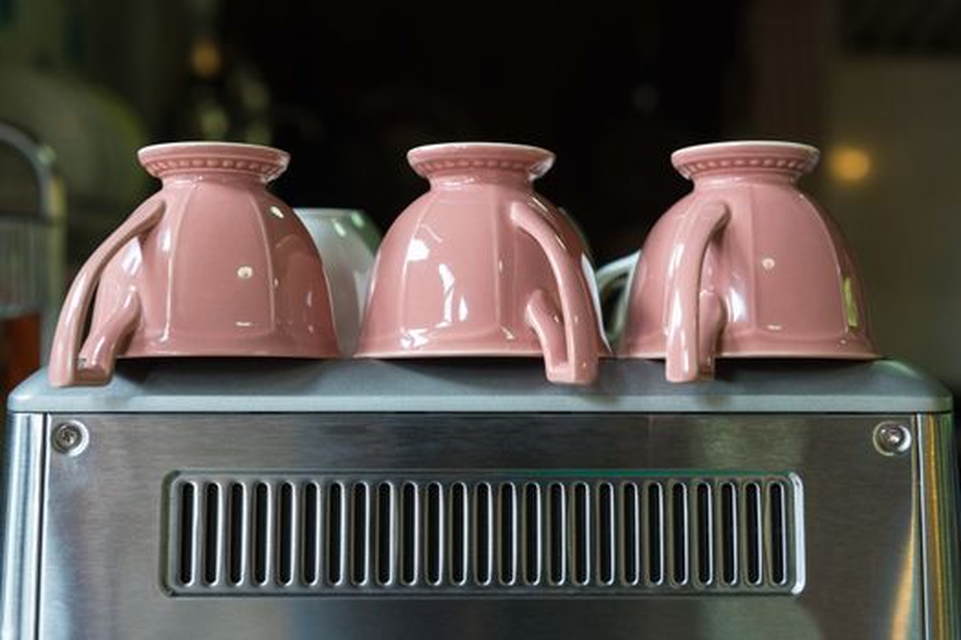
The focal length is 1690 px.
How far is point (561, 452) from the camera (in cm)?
58.5
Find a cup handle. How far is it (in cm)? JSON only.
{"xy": [81, 308], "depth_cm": 56.7}
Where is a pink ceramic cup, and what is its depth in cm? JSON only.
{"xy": [200, 271], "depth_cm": 58.0}
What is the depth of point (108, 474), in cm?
58.3
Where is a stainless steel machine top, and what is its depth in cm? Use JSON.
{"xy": [484, 388], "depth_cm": 58.8}
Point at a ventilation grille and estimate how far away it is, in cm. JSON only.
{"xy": [480, 534], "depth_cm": 58.9}
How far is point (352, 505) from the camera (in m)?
0.586
